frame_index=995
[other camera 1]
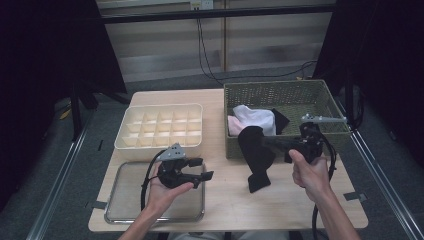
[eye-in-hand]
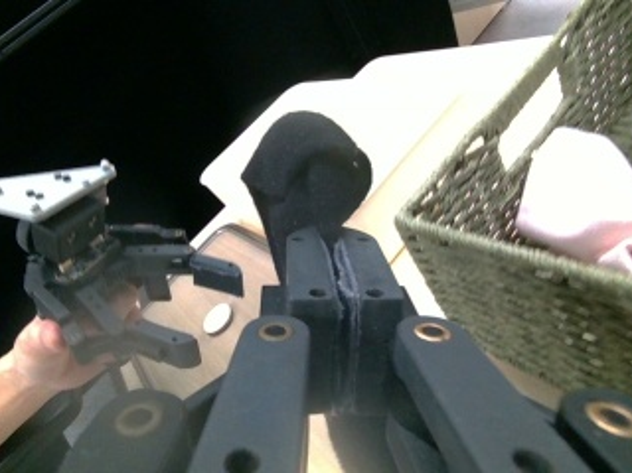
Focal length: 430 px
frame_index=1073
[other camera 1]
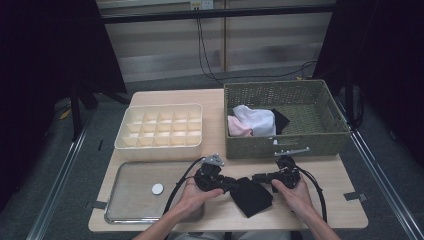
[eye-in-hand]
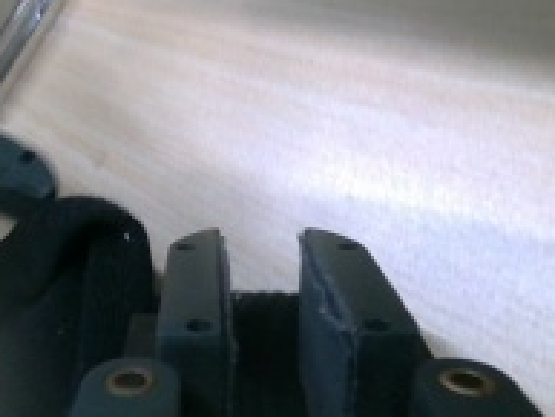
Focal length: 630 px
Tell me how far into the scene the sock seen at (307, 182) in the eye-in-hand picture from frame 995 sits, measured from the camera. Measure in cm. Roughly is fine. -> 13 cm.
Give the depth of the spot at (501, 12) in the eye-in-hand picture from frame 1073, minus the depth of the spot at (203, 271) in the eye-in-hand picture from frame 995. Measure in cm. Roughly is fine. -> -15 cm.
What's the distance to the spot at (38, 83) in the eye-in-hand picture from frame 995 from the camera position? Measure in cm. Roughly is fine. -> 107 cm.
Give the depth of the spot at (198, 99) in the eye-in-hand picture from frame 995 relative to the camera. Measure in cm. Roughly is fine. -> 134 cm.
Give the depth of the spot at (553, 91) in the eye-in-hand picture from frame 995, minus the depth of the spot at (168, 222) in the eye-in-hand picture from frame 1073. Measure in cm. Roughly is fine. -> 27 cm.
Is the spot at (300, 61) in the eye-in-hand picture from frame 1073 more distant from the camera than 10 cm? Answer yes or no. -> Yes.
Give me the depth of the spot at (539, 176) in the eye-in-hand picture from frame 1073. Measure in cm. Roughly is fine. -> 11 cm.
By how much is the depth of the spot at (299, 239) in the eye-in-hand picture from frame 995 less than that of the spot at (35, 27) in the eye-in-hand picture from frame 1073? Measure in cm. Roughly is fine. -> 11 cm.
